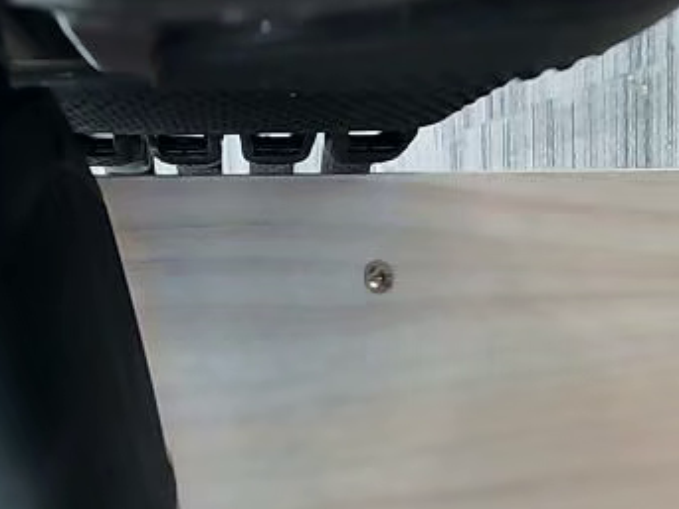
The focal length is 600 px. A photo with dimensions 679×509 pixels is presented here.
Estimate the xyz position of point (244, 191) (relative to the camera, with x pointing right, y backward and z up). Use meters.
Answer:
(-0.018, -0.112, 0.012)

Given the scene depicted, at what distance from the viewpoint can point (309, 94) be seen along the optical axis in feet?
0.24

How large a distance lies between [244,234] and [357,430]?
0.142 ft

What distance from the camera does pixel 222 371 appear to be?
0.340 ft

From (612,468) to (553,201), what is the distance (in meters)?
0.06

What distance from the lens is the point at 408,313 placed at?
12.1cm

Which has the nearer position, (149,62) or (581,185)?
(149,62)

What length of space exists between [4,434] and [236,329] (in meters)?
0.06

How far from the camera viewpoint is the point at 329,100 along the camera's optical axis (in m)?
0.08

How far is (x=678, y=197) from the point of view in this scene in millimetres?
166

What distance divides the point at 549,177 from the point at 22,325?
0.406 feet

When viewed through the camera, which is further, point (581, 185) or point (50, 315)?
point (581, 185)

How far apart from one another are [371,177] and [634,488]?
0.10m

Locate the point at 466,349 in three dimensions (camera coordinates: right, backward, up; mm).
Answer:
(25, -126, -20)

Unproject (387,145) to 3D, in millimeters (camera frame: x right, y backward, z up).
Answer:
(8, -117, 20)

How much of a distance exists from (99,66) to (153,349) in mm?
52

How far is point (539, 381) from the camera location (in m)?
0.14

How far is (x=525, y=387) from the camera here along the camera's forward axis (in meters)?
0.14

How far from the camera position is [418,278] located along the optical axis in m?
0.12

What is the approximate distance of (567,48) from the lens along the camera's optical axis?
7.2 centimetres
